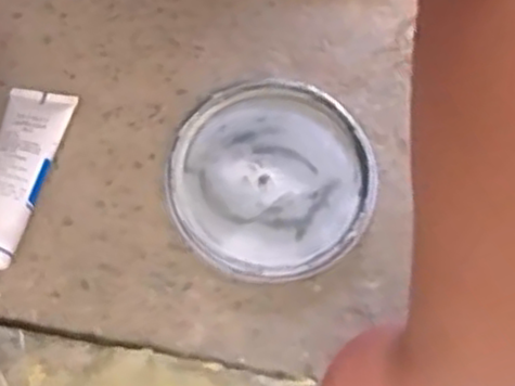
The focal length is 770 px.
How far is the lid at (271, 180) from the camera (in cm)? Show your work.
Opposite edges: (165, 180), (378, 180)
Actual size ≈ 15.2 cm
Apparent size = 378 - 165 = 213 px
Distance = focal length · actual size / apparent size = 770 · 15.2 / 213 = 54.9 cm
